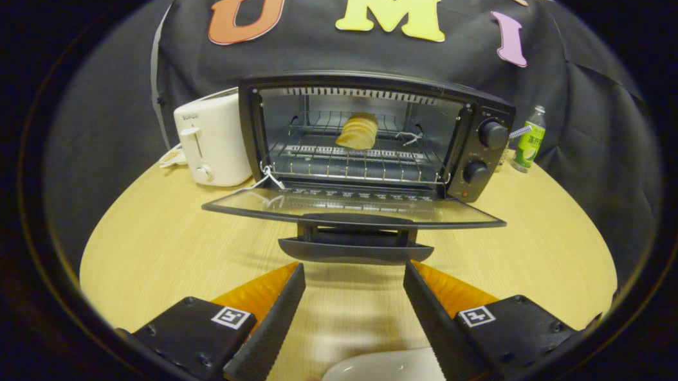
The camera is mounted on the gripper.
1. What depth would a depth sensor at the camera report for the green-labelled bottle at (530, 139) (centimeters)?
33.7 centimetres
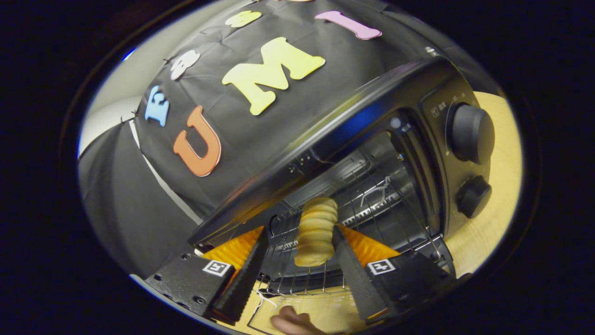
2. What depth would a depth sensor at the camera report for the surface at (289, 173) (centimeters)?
6.4 centimetres
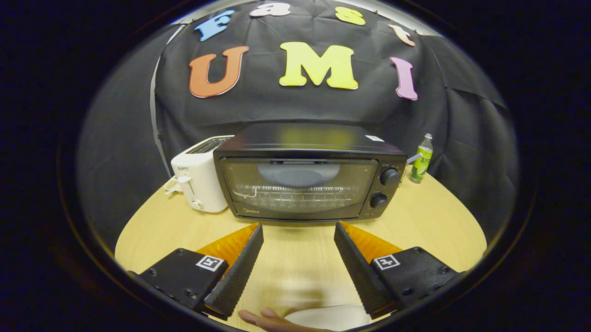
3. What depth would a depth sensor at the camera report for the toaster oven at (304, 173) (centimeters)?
21.8 centimetres
